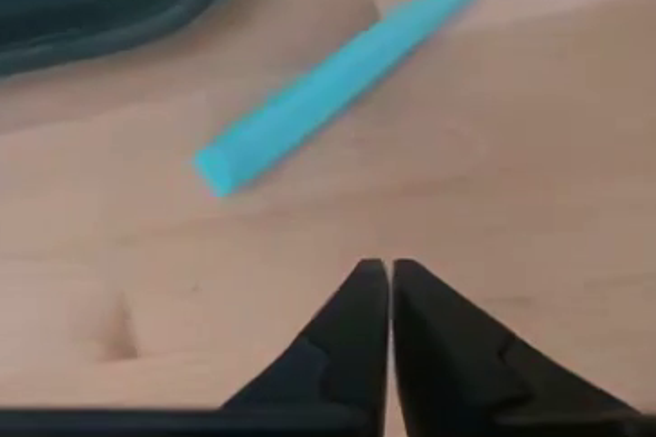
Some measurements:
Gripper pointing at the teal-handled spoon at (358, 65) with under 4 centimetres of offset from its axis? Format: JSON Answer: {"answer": true}
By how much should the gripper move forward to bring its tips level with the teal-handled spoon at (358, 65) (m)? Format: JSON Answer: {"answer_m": 0.100}
